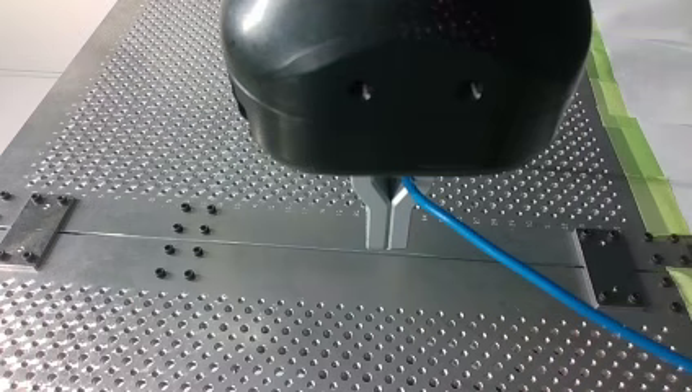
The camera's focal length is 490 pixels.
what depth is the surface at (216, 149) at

About 64.2 cm

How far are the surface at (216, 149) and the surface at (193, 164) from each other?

About 3.7 cm

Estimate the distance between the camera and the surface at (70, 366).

About 45.2 cm

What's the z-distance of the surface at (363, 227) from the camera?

About 56.2 cm

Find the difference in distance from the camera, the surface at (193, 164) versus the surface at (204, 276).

About 10.8 cm

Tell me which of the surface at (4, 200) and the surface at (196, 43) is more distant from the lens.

The surface at (196, 43)

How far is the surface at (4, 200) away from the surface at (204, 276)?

About 27.1 cm

